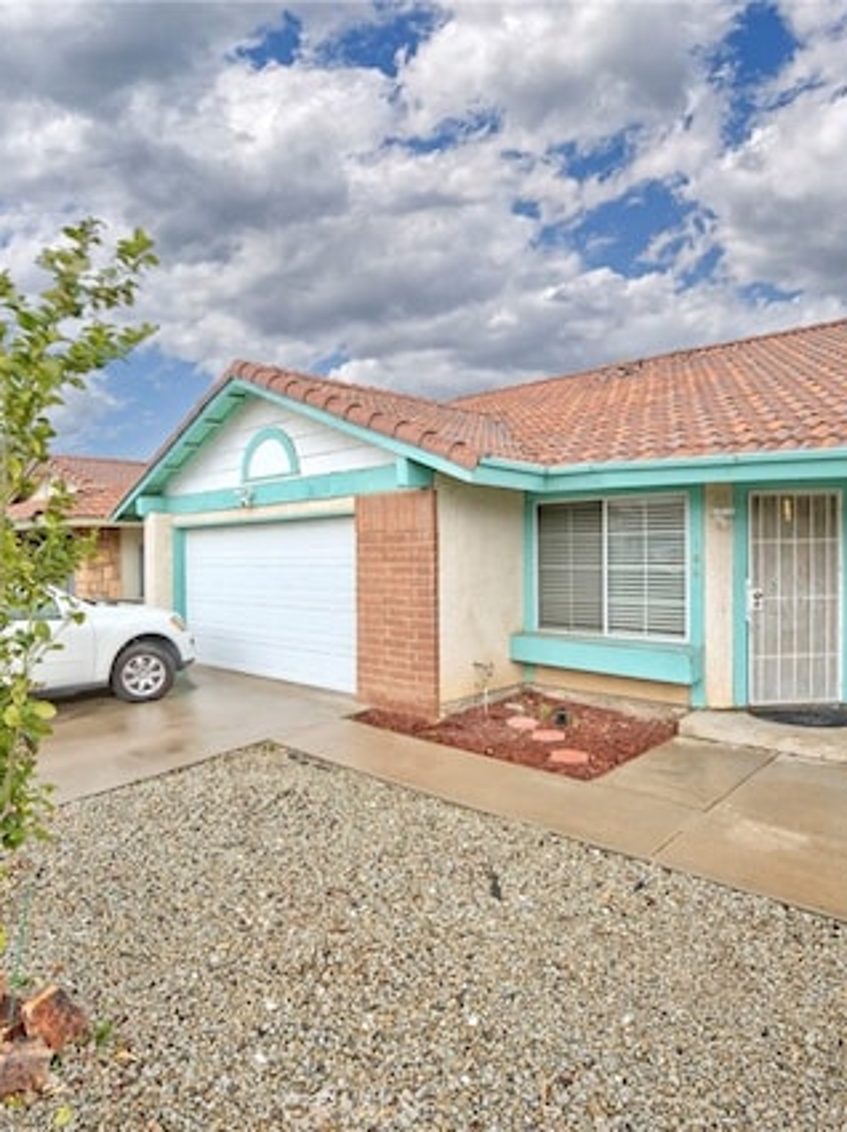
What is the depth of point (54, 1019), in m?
2.69
